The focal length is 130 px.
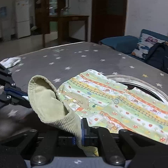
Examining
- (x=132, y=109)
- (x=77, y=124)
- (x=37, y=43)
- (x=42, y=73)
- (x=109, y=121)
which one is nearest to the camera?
(x=77, y=124)

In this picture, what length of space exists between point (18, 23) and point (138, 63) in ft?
14.729

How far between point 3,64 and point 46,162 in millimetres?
585

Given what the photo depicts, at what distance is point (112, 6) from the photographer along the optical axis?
7.741ft

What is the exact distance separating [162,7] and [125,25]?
772 mm

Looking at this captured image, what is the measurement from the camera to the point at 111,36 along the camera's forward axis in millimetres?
2574

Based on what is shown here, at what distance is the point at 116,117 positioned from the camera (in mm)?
291

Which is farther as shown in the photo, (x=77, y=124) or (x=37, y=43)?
(x=37, y=43)

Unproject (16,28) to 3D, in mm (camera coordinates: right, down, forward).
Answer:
(-2320, -1960, 3848)

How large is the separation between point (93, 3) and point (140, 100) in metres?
2.689

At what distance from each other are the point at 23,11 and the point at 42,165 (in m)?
4.855

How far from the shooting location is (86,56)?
2.093 ft

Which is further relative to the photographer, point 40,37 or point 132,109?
point 40,37

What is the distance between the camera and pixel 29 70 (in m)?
0.497

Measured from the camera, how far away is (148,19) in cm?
173.6

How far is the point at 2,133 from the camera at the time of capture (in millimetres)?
237

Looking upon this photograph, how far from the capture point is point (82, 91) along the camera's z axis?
0.374 metres

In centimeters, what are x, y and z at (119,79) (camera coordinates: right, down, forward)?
(12.8, -1.8, 46.2)

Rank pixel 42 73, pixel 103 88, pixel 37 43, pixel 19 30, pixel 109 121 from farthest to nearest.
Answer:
pixel 19 30
pixel 37 43
pixel 42 73
pixel 103 88
pixel 109 121

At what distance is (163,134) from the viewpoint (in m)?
0.248

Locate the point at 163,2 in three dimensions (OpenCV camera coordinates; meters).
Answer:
(1.201, -1.233, 1.406)

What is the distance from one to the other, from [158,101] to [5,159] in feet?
1.282

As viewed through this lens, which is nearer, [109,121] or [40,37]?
[109,121]
